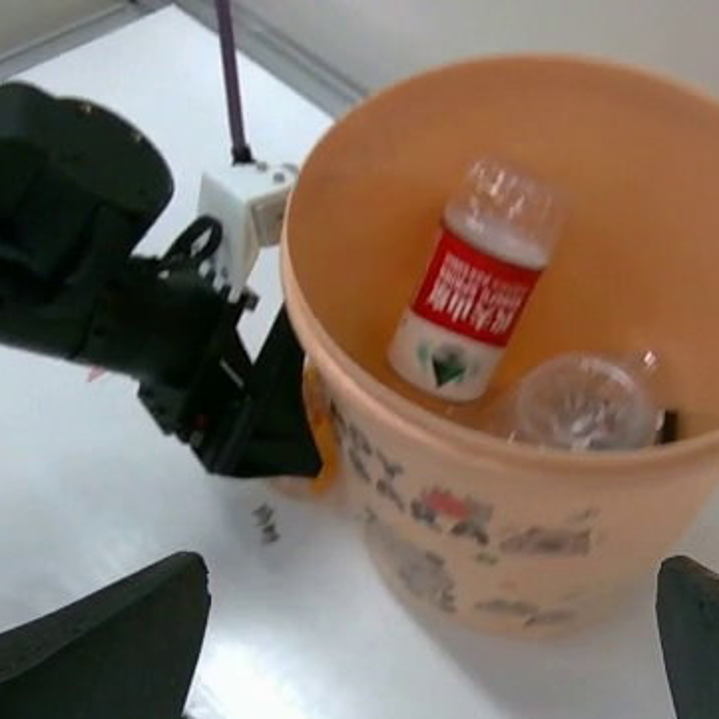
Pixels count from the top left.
the bottle seen at (502,224) span across: 0.06 m.
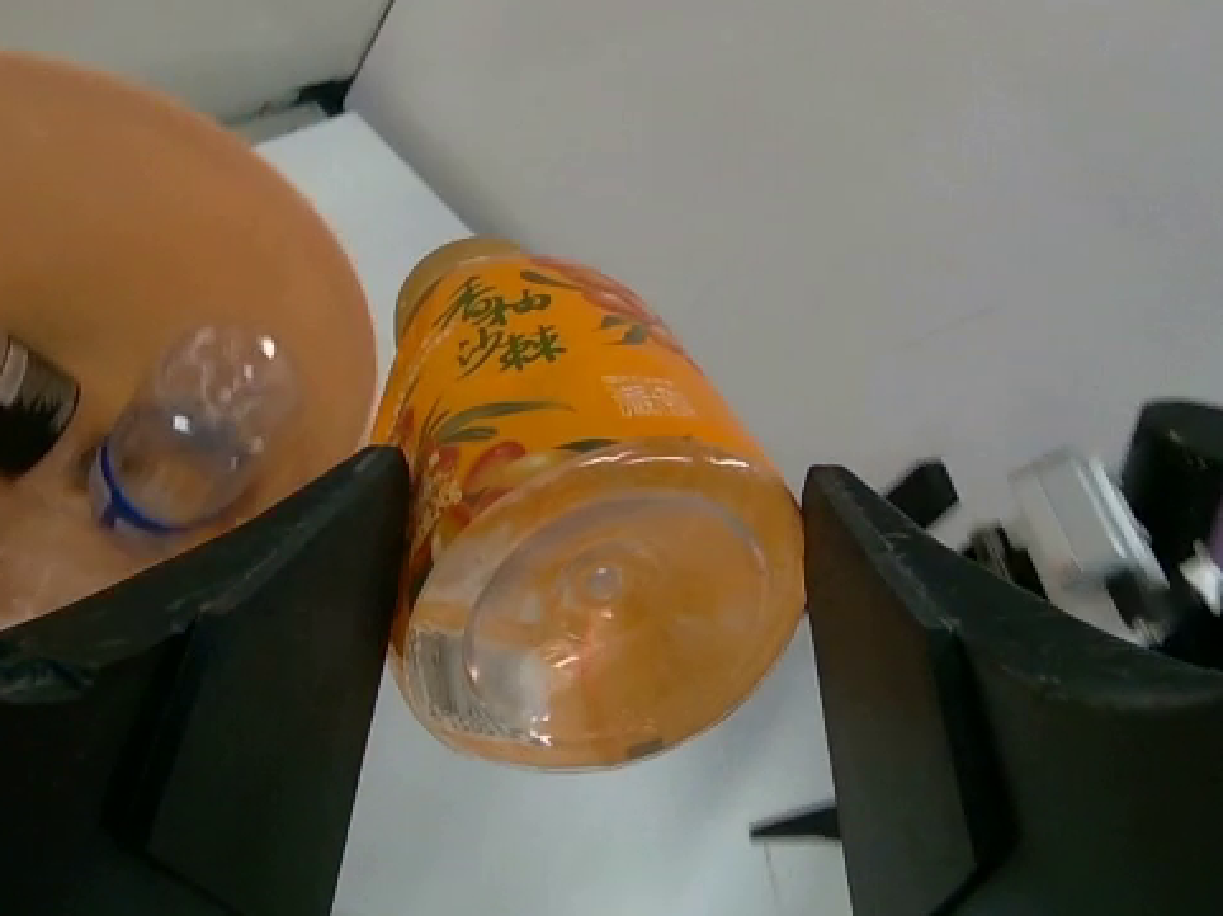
the stubby orange bottle span across: 0.05 m.
